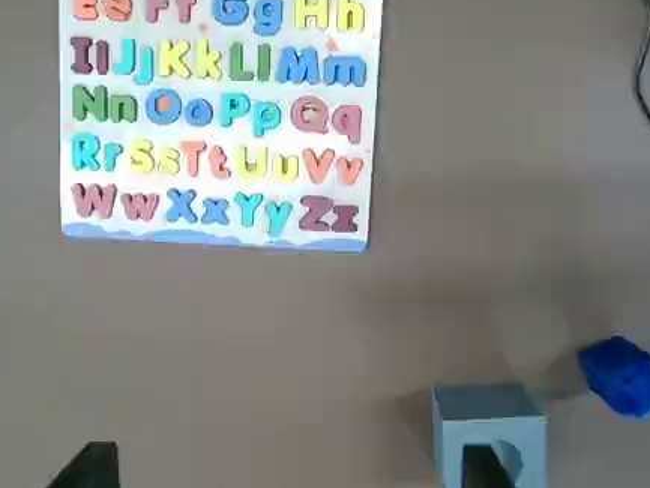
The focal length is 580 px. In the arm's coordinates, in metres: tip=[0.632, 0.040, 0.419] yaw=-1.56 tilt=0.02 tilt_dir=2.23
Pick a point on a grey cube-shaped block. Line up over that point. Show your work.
Grey cube-shaped block: at (497, 416)
Spot straight below the gripper: (331, 256)
Offset right in the image ≈ 0.148 m
Offset up in the image ≈ -0.134 m
Image right, in the arm's axes = (cos(yaw), sin(yaw)) = (cos(-1.56), sin(-1.56)) = (0.011, -1.000)
Image up, in the arm's axes = (-sin(yaw), cos(yaw)) = (1.000, 0.011)
Move = offset right * image right + offset up * image up = 0.148 * (0.011, -1.000) + (-0.134) * (1.000, 0.011) = (-0.132, -0.149) m
New position = tip + move = (0.632, 0.040) + (-0.132, -0.149) = (0.500, -0.109) m
Distance to move = sqrt((-0.132)^2 + (-0.149)^2) = 0.199 m
Already lined up (within 0.02 m)? 0.199 >= 0.02, so no
